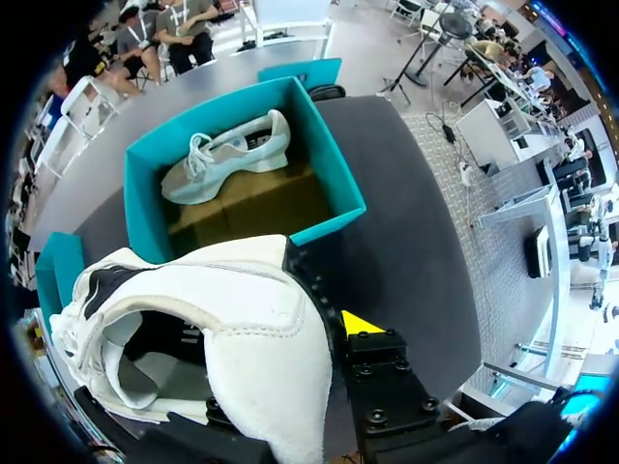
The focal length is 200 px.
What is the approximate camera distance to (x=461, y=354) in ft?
1.46

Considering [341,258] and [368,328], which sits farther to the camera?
[341,258]

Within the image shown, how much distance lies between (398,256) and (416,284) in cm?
8.4

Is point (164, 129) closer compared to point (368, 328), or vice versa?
point (368, 328)

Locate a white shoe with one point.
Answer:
(243,320)

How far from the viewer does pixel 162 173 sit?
1.181ft

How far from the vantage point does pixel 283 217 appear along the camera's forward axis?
0.40 metres

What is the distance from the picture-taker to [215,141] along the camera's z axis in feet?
0.97

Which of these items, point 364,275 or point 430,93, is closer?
point 364,275

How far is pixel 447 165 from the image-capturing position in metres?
1.46

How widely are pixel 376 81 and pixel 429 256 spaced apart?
182.4cm

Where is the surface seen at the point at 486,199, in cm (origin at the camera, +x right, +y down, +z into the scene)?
(164.8, -38.6, 153.2)

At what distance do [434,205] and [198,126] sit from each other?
1.919 feet

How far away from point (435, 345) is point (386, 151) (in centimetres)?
53.1

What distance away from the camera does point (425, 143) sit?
4.751ft

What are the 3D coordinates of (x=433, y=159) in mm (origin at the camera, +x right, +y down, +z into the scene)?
(932, -665, 1441)

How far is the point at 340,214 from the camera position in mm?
371

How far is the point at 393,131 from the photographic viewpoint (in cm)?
48.3
